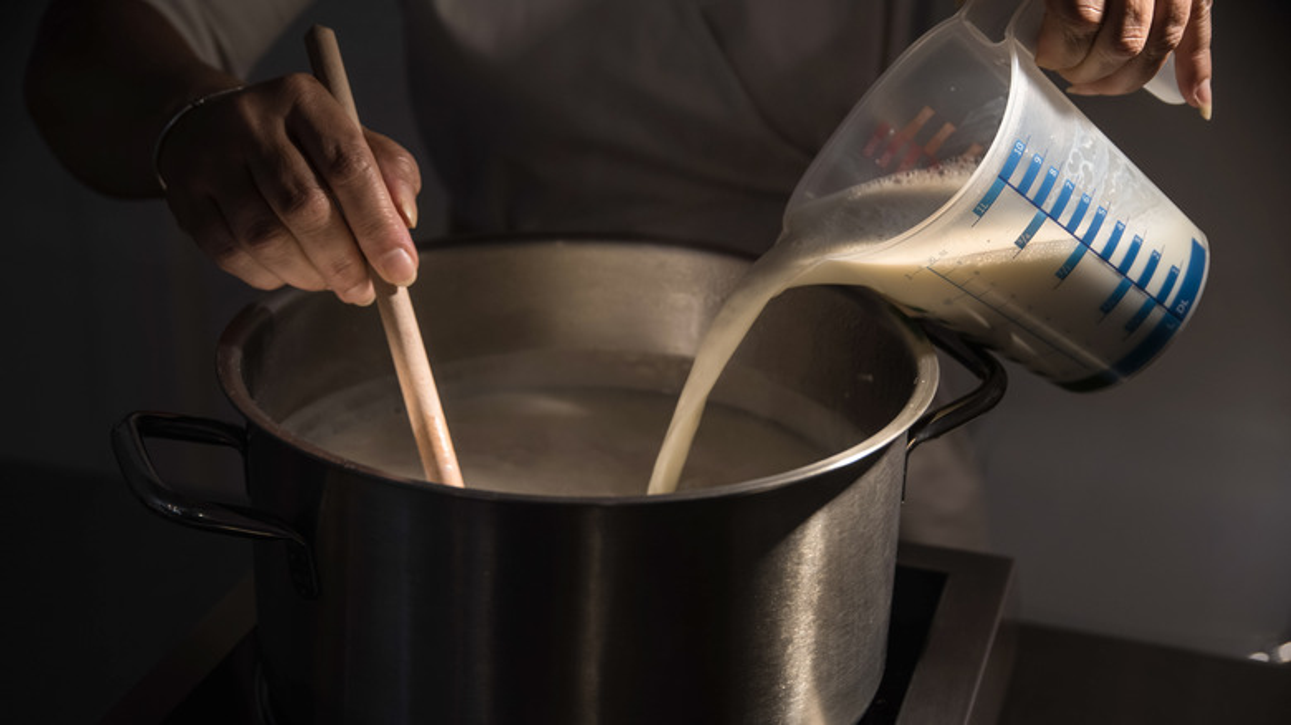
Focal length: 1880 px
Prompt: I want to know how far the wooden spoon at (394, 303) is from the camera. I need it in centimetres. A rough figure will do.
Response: From the lens, the wooden spoon at (394, 303) is about 82 cm away.

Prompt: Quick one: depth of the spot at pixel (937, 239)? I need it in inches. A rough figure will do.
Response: From the viewpoint of this photo, the spot at pixel (937, 239) is 31 in away.

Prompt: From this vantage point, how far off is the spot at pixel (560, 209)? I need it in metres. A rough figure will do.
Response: The estimated depth of the spot at pixel (560, 209) from the camera is 1.14 m.

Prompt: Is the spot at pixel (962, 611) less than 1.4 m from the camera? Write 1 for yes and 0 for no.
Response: 1

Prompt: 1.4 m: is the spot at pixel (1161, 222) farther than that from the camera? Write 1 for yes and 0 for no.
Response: 0

